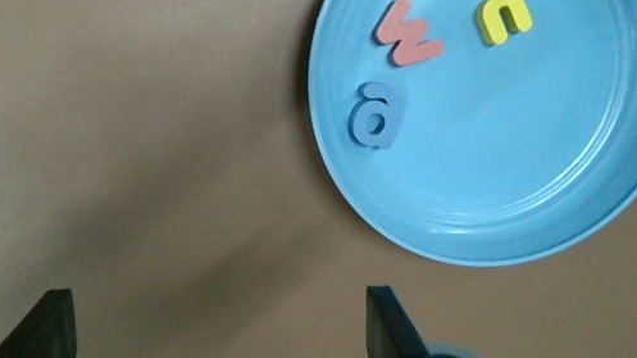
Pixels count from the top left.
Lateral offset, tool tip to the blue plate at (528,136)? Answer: Right by 16.0 cm
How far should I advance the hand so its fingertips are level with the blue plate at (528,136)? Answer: 10.6 cm
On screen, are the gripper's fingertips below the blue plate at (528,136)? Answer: Yes
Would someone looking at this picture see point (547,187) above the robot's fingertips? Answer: Yes
